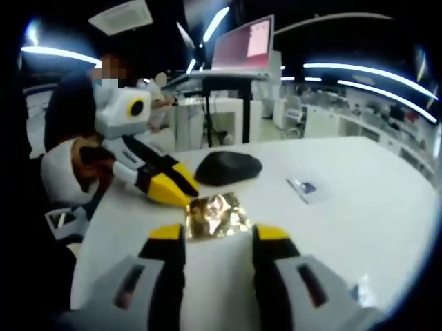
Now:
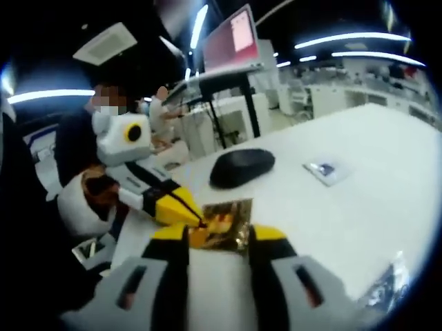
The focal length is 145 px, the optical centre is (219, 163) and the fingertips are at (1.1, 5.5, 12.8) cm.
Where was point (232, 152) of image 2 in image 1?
[222, 151]
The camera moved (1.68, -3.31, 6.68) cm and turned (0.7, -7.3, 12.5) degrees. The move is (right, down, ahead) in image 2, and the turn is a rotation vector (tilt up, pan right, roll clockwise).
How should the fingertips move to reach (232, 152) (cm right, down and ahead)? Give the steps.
Match in image 1: (222, 151)
Lens distortion: small
Without the rotation = (222, 151) rotated by (-0.7, 7.3, -12.5) degrees = (238, 150)
Shift in x = 238 − 232 = 6 px, too small to triangulate
Depth ≈ 21.9 cm
Right of the camera = (x − centre x) × depth ÷ focal length = (232 − 219) × 21.9 ÷ 145 = 2.0 cm
Down from the camera = (y − centre y) × depth ÷ focal length = (152 − 163) × 21.9 ÷ 145 = -1.7 cm
From the fingertips = (right, down, depth) − fingertips = (2.0, -1.7, 21.9) − (1.1, 5.5, 12.8) = (0.9, -7.2, 9.1) cm
Between the fingers? no
